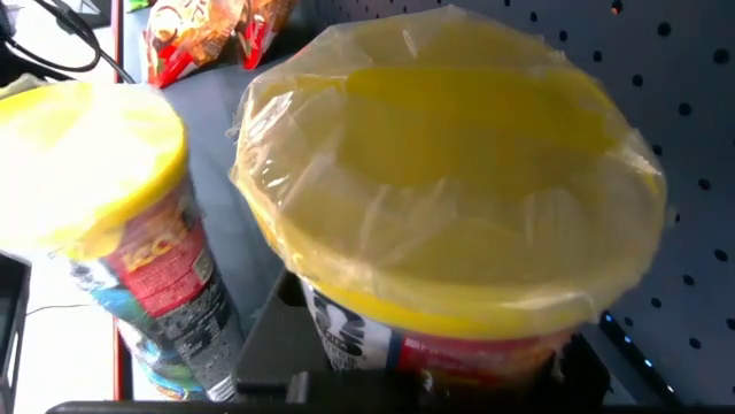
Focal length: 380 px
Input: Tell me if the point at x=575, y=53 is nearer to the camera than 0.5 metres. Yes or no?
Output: yes
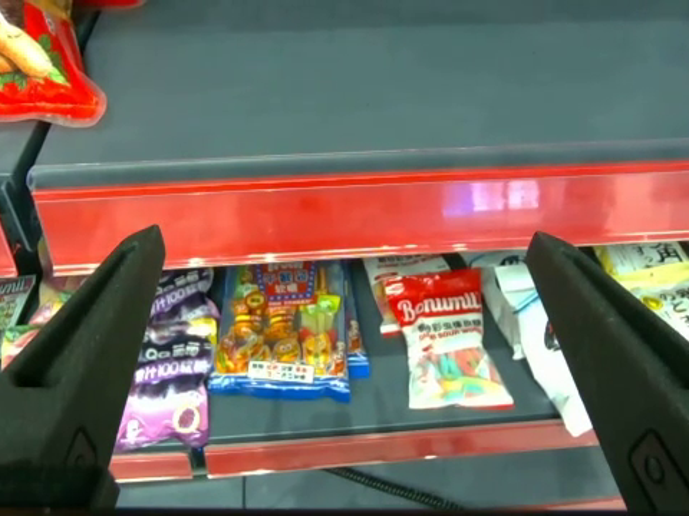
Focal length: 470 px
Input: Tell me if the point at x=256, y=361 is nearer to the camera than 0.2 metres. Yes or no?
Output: no
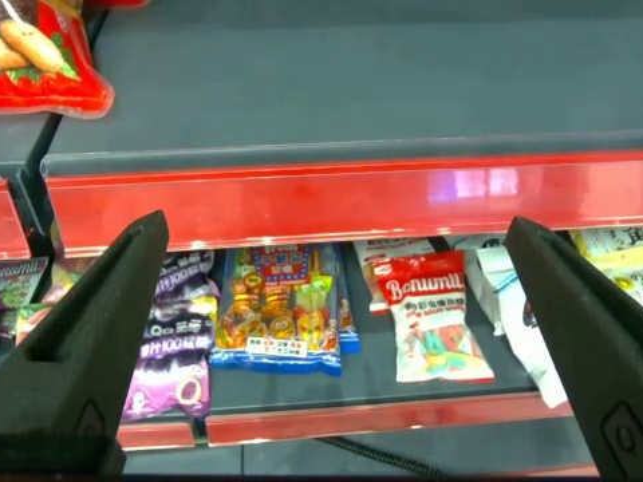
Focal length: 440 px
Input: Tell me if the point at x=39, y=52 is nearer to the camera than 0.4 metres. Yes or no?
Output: yes
